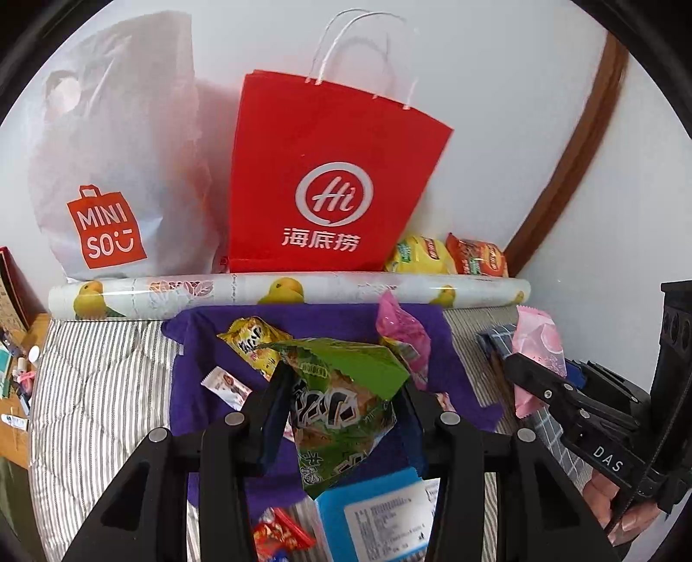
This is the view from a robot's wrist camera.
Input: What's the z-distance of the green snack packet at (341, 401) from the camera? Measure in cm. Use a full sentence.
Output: Seen from the camera, the green snack packet at (341, 401) lies at a depth of 9.9 centimetres.
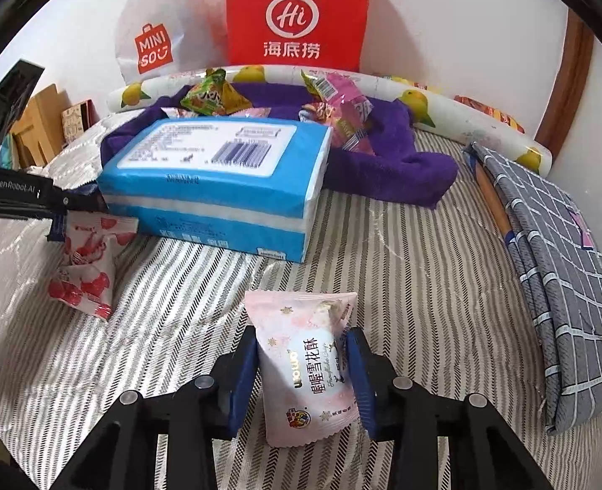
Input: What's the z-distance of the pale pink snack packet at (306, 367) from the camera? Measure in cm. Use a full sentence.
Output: Seen from the camera, the pale pink snack packet at (306, 367) lies at a depth of 9.6 centimetres.
